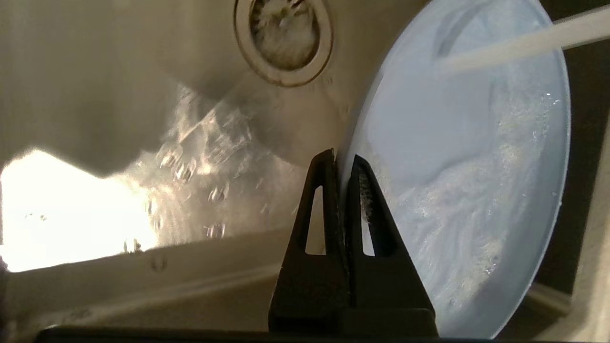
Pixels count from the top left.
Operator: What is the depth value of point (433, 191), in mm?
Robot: 165
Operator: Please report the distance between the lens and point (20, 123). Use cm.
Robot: 20.6
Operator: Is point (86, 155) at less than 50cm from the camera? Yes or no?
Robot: yes
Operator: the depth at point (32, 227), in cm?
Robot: 22.1
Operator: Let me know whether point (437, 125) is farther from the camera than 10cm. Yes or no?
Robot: yes
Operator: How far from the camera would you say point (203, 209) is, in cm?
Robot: 27.4
